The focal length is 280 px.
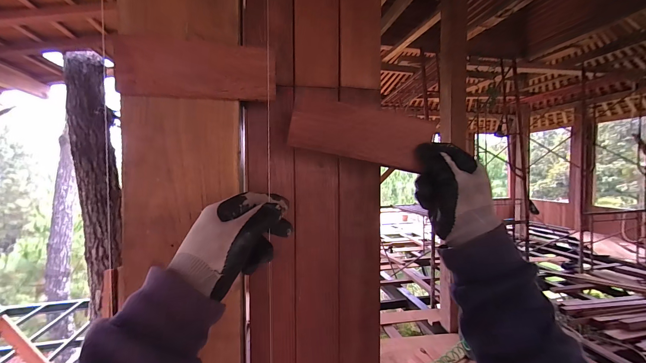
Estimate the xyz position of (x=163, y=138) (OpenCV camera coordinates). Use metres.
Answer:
(-0.194, -0.052, 0.339)

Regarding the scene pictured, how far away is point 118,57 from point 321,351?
18.49 inches

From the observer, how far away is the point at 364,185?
427 mm

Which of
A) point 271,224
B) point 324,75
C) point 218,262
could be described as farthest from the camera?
point 324,75

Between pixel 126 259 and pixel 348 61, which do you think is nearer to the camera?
pixel 126 259

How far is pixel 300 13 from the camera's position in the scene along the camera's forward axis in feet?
1.303

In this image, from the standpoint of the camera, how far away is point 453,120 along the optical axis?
2443mm

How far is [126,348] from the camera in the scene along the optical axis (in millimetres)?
195

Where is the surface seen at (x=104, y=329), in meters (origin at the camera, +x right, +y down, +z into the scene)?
(-0.156, 0.106, 0.199)

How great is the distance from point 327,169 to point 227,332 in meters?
0.255

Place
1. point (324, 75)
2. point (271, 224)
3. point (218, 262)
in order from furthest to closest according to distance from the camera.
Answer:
point (324, 75) > point (271, 224) > point (218, 262)

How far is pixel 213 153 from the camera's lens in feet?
1.162

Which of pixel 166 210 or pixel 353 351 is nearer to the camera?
pixel 166 210

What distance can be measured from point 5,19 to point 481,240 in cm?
259.6

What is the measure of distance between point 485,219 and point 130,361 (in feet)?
1.103

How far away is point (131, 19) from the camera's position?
0.326 m

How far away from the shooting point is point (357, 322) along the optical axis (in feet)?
1.406

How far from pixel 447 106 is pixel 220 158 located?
2.528 metres

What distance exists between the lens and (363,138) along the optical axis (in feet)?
1.143

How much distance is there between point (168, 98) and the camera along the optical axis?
335mm

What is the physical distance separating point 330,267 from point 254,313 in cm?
12.5

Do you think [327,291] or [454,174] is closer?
[454,174]

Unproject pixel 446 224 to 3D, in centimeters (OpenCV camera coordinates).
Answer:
(14.3, 4.9, 32.3)
